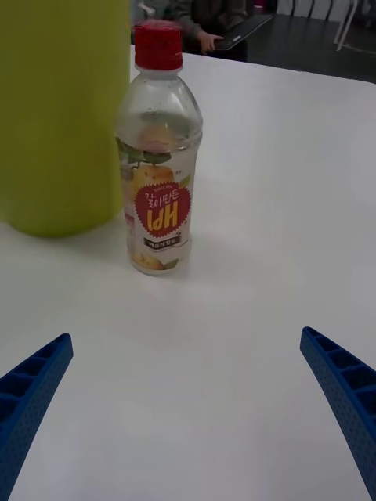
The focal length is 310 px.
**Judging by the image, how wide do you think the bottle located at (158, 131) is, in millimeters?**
59 millimeters

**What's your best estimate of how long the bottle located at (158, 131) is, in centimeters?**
20.6 centimeters

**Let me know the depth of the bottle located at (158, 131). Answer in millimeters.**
209 millimeters

